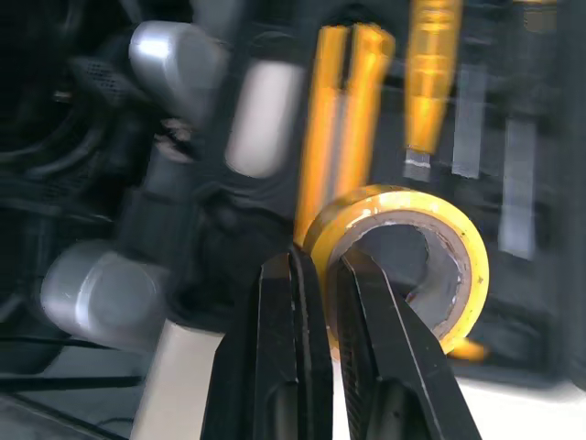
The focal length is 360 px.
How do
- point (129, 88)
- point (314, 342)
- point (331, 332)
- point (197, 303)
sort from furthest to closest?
point (129, 88) → point (197, 303) → point (331, 332) → point (314, 342)

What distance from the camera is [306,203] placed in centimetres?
17.5

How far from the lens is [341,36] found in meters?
0.195

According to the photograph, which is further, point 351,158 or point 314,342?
point 351,158

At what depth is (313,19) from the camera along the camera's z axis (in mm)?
199

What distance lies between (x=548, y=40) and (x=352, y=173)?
4.88 inches

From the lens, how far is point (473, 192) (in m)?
0.170

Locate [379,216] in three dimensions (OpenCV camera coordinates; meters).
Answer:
(0.022, -0.001, 0.090)

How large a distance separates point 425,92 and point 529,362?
5.31 inches

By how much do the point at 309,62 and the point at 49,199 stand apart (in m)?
0.222

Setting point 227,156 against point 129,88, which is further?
point 129,88

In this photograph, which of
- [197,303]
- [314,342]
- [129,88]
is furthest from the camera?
[129,88]

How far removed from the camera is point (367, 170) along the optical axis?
0.176 m

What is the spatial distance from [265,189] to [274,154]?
2.2 centimetres

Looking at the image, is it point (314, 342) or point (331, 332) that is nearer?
point (314, 342)

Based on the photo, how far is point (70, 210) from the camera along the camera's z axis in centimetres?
28.1

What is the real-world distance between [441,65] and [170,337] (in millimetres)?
188

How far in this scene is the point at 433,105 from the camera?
0.597 ft

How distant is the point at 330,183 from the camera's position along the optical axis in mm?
177

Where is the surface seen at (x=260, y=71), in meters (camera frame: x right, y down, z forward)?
(-0.017, -0.079, 0.192)

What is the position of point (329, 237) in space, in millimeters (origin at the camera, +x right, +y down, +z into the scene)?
(9, 4, 90)

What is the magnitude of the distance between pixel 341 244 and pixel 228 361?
0.135ft

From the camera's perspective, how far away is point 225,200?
171mm
